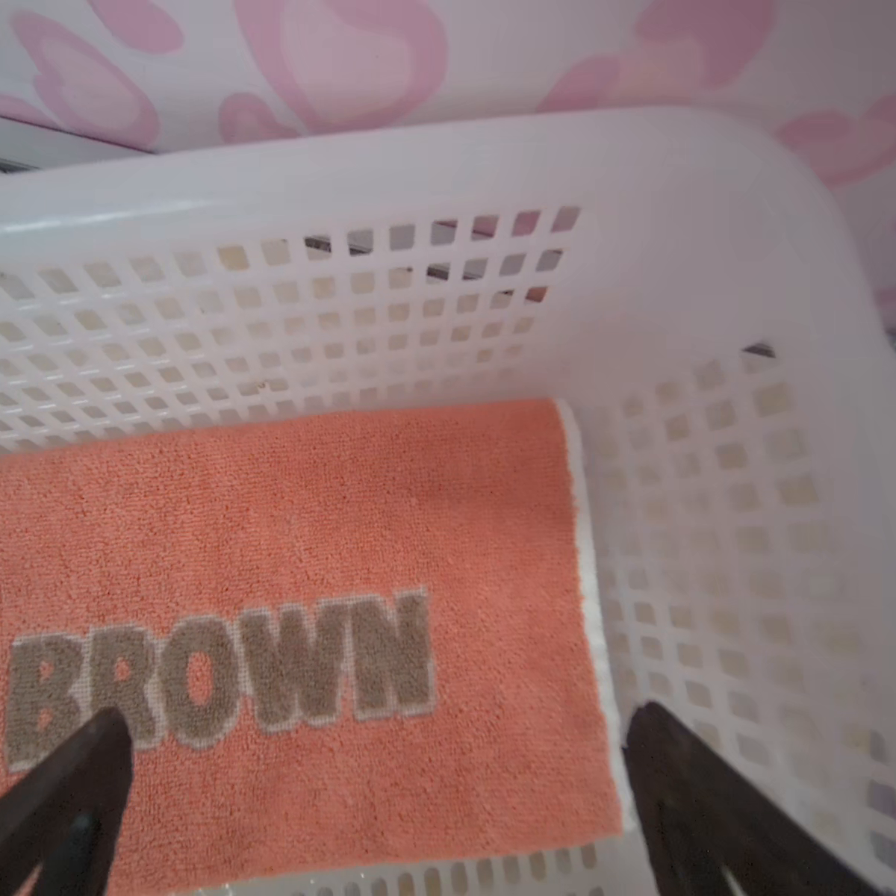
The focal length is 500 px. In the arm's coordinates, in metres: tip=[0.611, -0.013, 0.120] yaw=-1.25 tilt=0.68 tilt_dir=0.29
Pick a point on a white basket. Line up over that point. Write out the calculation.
White basket: at (206, 195)
Going straight down, the gripper lands at: (364, 654)
Offset right in the picture: about -0.035 m
Offset up in the picture: about 0.103 m
Picture right, in the arm's axes = (cos(yaw), sin(yaw)) = (cos(-1.25), sin(-1.25)) = (0.315, -0.949)
Picture up, in the arm's axes = (-sin(yaw), cos(yaw)) = (0.949, 0.315)
Move = offset right * picture right + offset up * picture up = -0.035 * (0.315, -0.949) + 0.103 * (0.949, 0.315) = (0.087, 0.066) m
Target = tip + move = (0.611, -0.013) + (0.087, 0.066) = (0.698, 0.053) m
Distance to move = sqrt(0.087^2 + 0.066^2) = 0.109 m
Lined up already (within 0.02 m)? 0.109 >= 0.02, so no
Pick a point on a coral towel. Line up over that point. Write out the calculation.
Coral towel: at (206, 582)
Going straight down, the gripper lands at: (364, 654)
Offset right in the picture: about -0.054 m
Offset up in the picture: about 0.023 m
Picture right, in the arm's axes = (cos(yaw), sin(yaw)) = (cos(-1.25), sin(-1.25)) = (0.315, -0.949)
Picture up, in the arm's axes = (-sin(yaw), cos(yaw)) = (0.949, 0.315)
Move = offset right * picture right + offset up * picture up = -0.054 * (0.315, -0.949) + 0.023 * (0.949, 0.315) = (0.005, 0.058) m
Target = tip + move = (0.611, -0.013) + (0.005, 0.058) = (0.616, 0.045) m
Distance to move = sqrt(0.005^2 + 0.058^2) = 0.058 m
Lined up already (within 0.02 m)? 0.058 >= 0.02, so no
